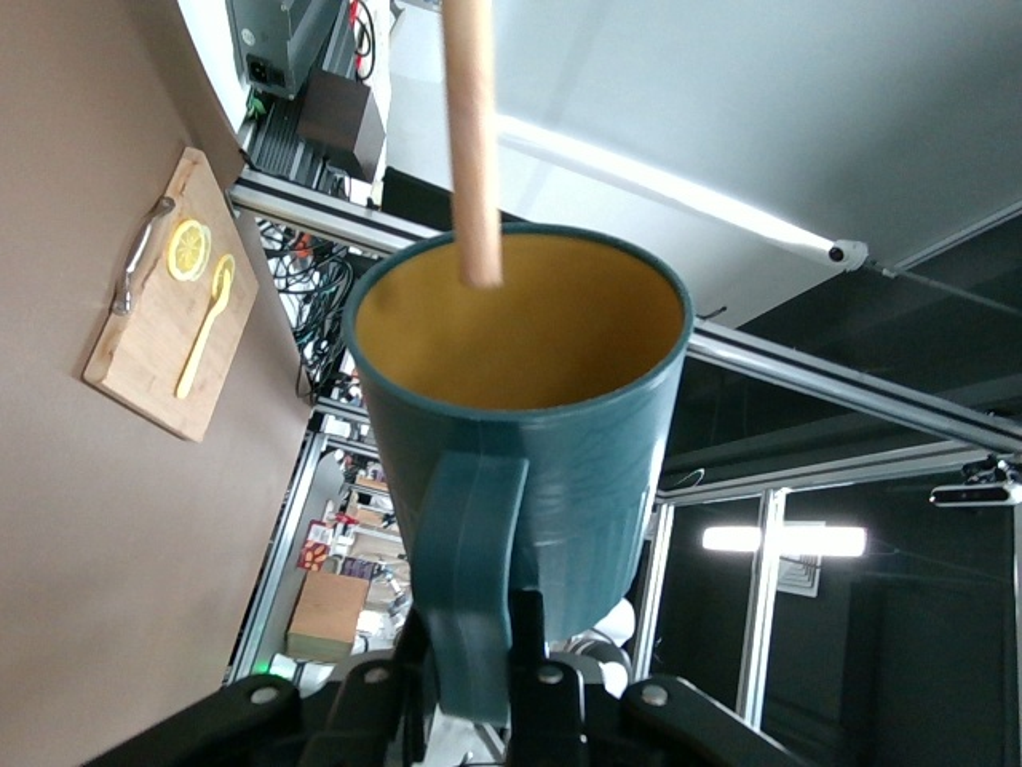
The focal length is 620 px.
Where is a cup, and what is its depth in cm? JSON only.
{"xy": [519, 398], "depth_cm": 19.6}
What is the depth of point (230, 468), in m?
1.103
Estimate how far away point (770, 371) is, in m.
0.874
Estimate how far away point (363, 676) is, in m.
0.116
